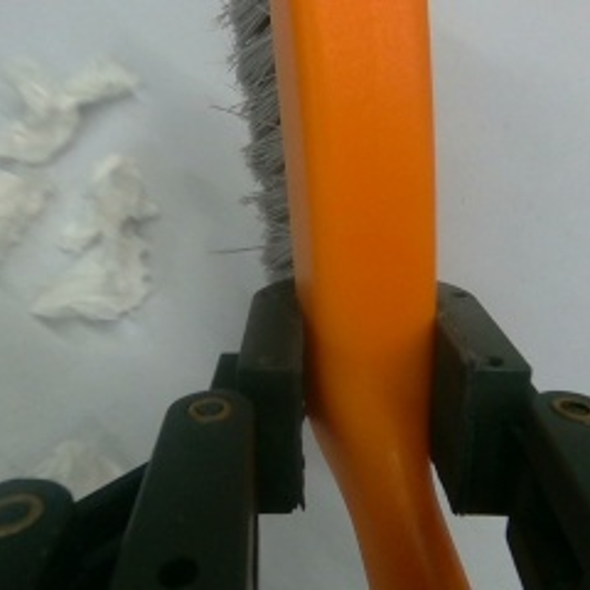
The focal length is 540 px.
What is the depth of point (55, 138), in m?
0.197
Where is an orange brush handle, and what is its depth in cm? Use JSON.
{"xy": [352, 67], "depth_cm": 7.8}
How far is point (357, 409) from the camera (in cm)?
9.0
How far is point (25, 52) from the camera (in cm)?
21.2
